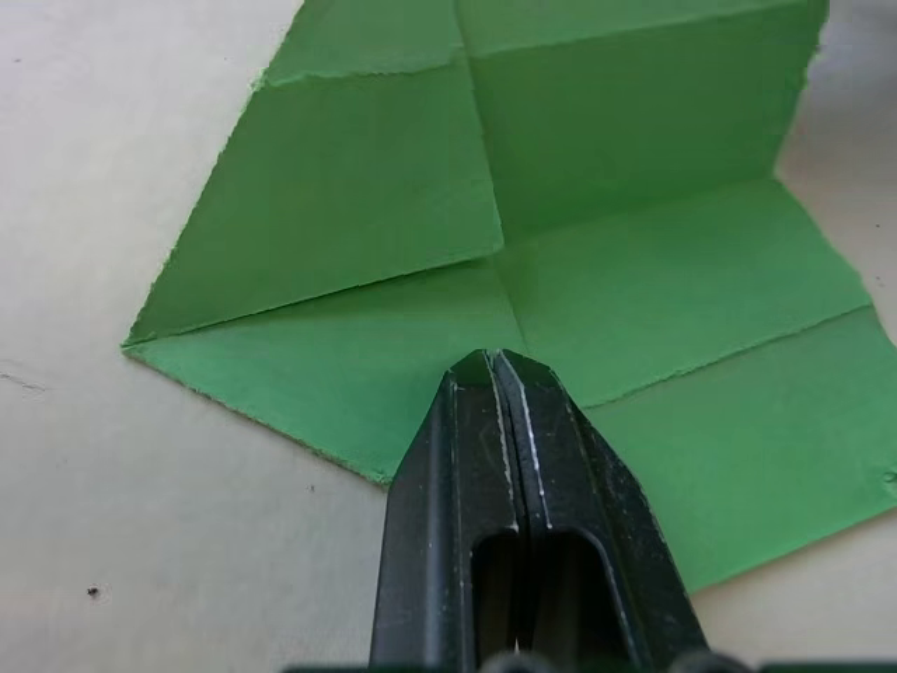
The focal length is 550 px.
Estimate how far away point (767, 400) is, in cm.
10.6
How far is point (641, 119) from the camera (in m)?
0.109
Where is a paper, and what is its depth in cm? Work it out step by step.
Pixel: (571, 157)
Edge pixels: (150, 294), (865, 294)
Apparent span = 865 - 150 = 715 px
Real span ≈ 14.5 cm
Distance = focal length * real span / apparent span = 550 * 14.5 / 715 = 11.2 cm
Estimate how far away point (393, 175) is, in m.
0.096
